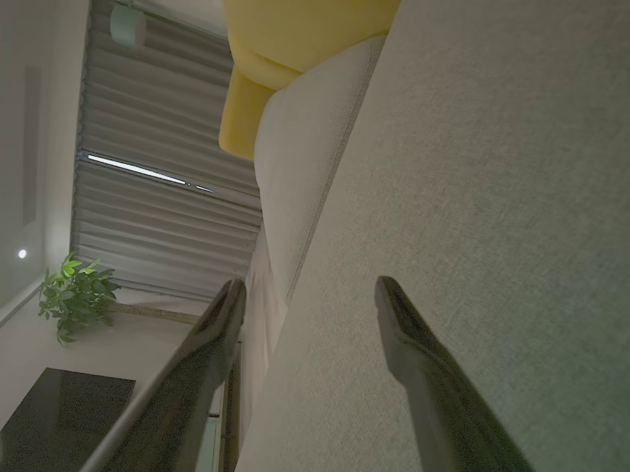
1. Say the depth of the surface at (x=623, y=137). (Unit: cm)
About 11.4 centimetres
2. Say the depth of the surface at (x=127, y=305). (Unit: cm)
About 327.2 centimetres
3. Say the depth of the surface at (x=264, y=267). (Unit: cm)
About 300.5 centimetres
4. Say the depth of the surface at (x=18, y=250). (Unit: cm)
About 304.8 centimetres
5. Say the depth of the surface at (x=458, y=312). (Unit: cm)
About 15.9 centimetres
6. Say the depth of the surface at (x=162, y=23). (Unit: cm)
About 312.5 centimetres
